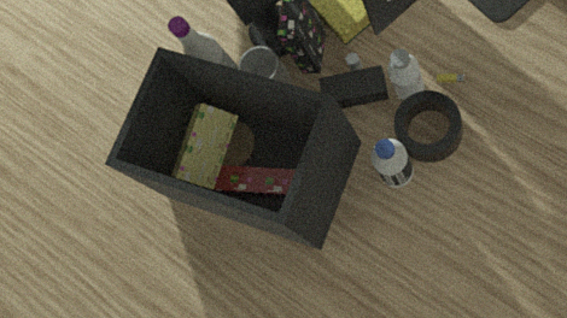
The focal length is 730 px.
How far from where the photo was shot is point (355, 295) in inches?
46.80

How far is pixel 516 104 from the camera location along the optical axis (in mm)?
1200

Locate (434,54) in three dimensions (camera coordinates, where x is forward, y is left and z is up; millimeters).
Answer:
(1268, -267, 185)

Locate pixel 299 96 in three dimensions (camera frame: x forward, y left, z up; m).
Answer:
(1.081, -0.024, 0.092)

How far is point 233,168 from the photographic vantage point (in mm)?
1274

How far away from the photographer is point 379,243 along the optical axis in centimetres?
120.1

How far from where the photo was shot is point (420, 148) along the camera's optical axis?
1177mm

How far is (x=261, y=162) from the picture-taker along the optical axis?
130.1 centimetres

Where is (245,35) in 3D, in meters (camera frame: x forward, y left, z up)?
(1.388, 0.070, 0.232)

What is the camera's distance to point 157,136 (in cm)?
121.8

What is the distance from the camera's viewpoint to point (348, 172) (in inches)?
48.74

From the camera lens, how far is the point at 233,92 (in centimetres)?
120.9
